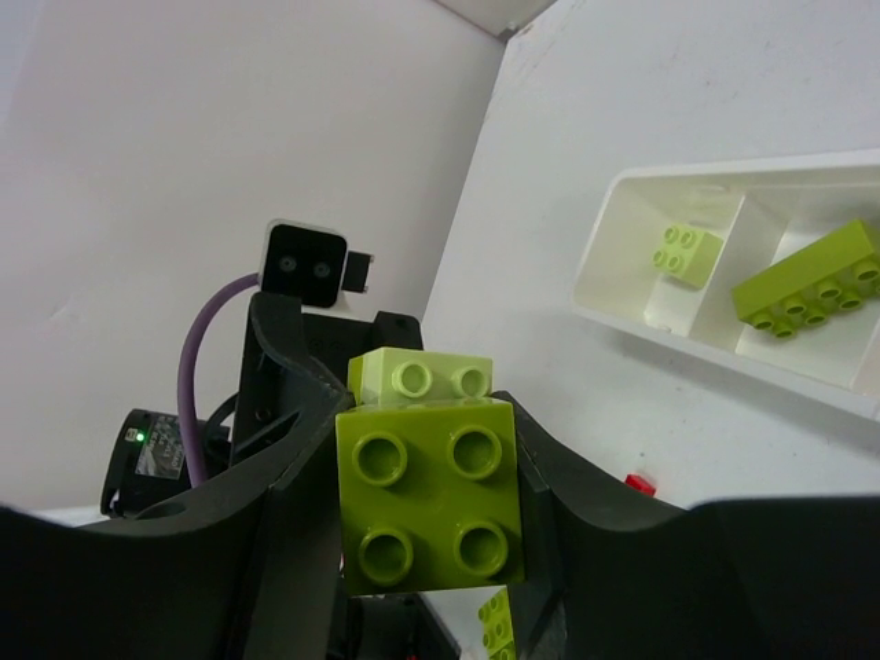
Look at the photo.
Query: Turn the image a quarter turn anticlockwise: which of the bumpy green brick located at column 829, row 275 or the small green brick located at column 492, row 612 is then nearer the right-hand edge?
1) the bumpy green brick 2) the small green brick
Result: 2
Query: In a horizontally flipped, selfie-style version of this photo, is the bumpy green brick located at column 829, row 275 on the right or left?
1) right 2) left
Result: 2
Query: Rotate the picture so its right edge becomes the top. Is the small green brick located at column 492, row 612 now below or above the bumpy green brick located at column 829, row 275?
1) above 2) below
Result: 2
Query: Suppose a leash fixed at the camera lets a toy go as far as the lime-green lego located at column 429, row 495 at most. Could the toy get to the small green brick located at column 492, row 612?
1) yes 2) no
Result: 2
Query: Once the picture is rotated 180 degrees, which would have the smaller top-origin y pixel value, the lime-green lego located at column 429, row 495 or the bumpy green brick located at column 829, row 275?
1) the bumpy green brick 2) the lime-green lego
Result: 2
